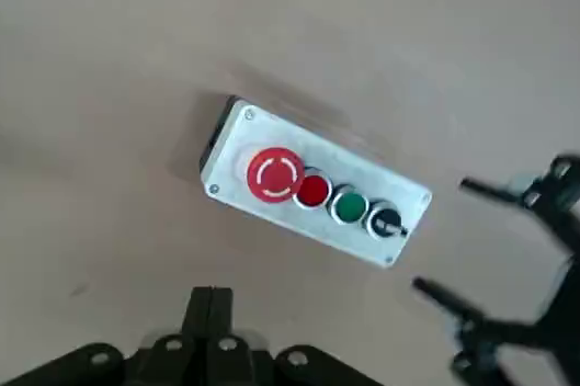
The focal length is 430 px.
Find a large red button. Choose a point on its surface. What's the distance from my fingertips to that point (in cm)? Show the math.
Where the fingertips would meet: at (214, 310), depth ~ 15.6 cm
Large red button: at (274, 172), depth ~ 28.4 cm
Forward = object depth - fingertip depth = 28.4 - 15.6 = 12.8 cm
Right of the fingertips ~ 3.4 cm
Down from the fingertips ~ -5.1 cm
Straight-line distance = sqrt(forward**2 + right**2 + down**2) = sqrt(12.8**2 + 3.4**2 + (-5.1)**2) = 14.2 cm
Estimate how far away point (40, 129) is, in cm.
33.5
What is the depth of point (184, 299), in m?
0.398
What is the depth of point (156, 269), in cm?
38.4
